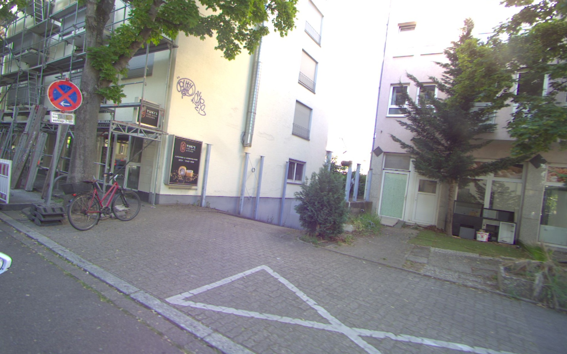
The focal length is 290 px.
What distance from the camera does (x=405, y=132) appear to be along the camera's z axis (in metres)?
13.1

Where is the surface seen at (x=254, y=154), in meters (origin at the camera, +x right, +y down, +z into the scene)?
(-1.41, -1.37, 13.46)

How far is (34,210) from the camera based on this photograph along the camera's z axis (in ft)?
19.6

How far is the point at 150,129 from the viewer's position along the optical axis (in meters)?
8.72

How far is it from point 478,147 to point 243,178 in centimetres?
888

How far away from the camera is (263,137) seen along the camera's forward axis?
1389 centimetres

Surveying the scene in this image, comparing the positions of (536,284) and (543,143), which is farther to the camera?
(543,143)

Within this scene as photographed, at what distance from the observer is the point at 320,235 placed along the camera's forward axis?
7483mm

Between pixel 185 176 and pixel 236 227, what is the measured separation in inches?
144

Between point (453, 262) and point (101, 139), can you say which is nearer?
point (453, 262)

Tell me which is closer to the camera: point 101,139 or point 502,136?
point 502,136

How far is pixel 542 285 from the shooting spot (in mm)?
4418

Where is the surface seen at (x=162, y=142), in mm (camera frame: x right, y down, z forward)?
(-4039, -1366, 9652)

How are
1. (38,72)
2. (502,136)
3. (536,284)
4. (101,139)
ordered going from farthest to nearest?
(38,72)
(101,139)
(502,136)
(536,284)

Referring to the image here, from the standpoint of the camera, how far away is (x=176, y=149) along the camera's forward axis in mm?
9690

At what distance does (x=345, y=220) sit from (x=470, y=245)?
5.20 meters

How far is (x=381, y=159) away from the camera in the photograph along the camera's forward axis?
13538mm

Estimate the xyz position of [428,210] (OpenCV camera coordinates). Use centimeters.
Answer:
(628, 109, 1275)

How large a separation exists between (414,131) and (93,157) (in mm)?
10346

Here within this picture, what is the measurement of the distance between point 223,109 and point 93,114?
528 centimetres

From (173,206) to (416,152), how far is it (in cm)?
871

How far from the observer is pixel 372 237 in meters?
8.76

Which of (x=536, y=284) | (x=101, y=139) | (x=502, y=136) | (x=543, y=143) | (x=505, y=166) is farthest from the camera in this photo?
(x=101, y=139)
